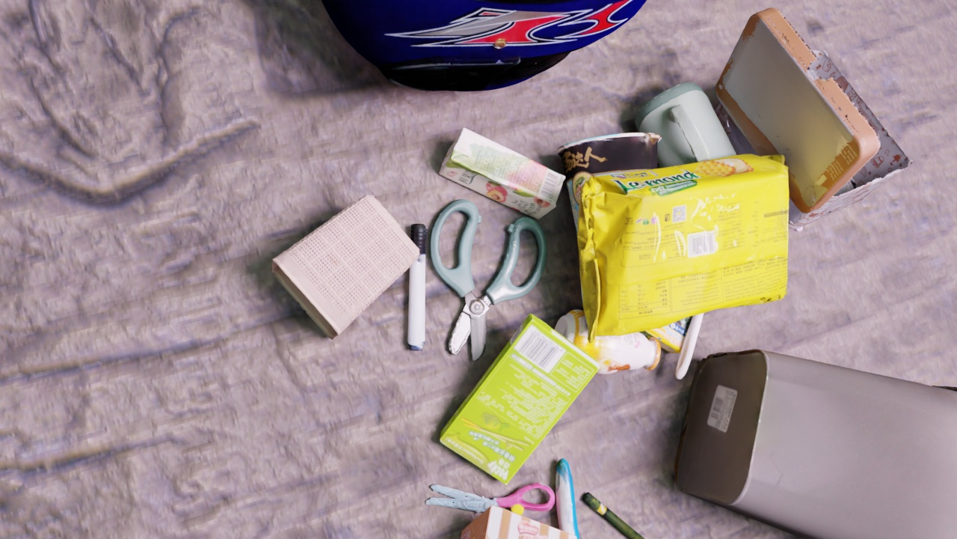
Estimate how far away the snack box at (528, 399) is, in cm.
68.2
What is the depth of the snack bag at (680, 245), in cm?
67.7
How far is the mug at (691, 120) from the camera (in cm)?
75.2
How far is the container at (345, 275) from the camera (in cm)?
65.8
